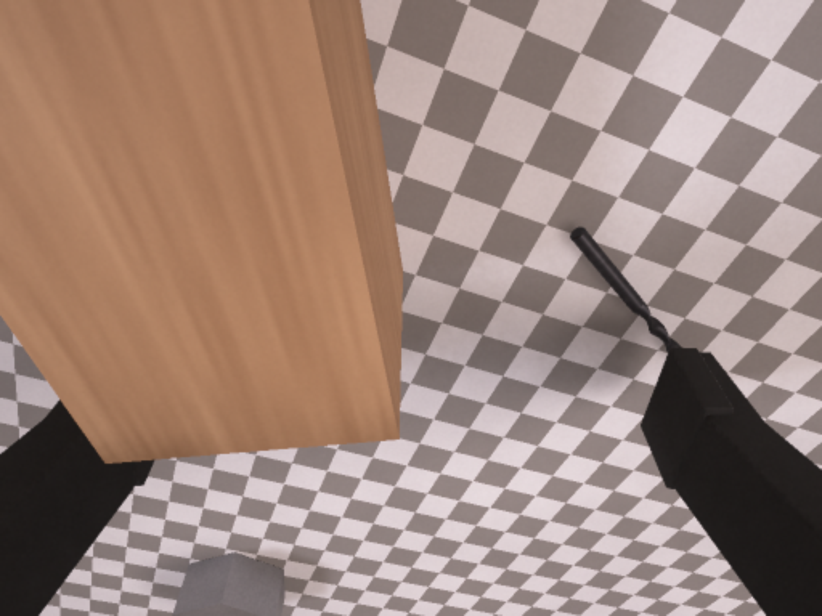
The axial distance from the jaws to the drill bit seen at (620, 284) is 9 mm.
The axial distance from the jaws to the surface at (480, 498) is 11 mm.
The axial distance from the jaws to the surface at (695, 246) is 12 mm.
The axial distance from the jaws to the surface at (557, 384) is 12 mm.
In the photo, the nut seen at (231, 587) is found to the left of the gripper.
